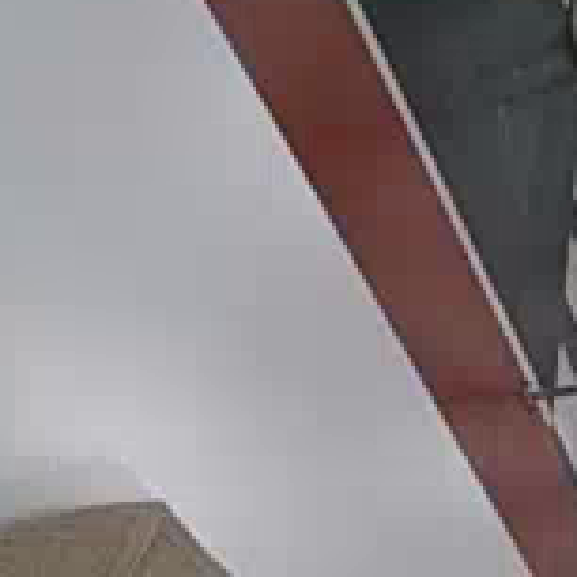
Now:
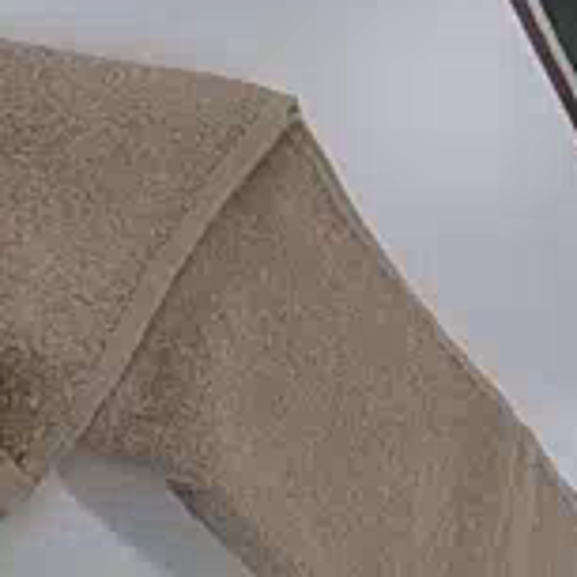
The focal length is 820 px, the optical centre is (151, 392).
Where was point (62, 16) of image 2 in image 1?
out of view
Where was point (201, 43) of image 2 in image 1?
[60, 448]
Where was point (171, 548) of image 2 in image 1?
out of view
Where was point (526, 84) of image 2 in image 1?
[357, 339]
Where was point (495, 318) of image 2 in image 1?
out of view
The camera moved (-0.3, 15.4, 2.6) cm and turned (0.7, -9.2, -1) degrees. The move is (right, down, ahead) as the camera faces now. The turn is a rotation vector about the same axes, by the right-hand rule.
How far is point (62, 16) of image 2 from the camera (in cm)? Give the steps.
Same point in image 1: out of view, so can't triangulate
Estimated depth ≈ 25.8 cm
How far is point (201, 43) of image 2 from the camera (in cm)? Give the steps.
Same point in image 1: (60, 448)
Lens distortion: small
With the camera's turn undone = (60, 448) rotated by (-0.7, 9.2, 1) degrees = (191, 457)
Disparity in y = 457 - 43 = 414 px
Pixels from centre = 457 - 392 = 65 px
Depth = (focal length × move down - pixels from centre × move ahead) / disparity = (820 × 15.4 - 65 × 2.6) / 414 = (12628 - 169) / 414 = 12459 / 414 = 30.1 cm
